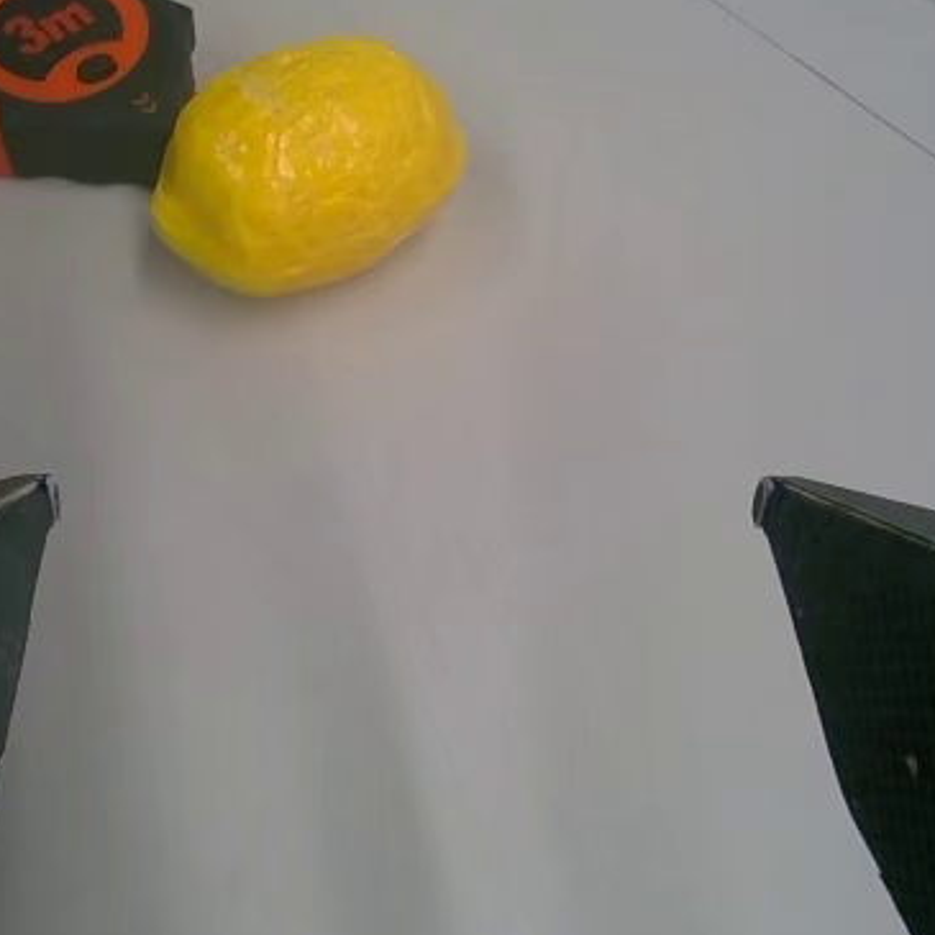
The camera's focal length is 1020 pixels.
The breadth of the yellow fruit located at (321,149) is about 5.3 cm.
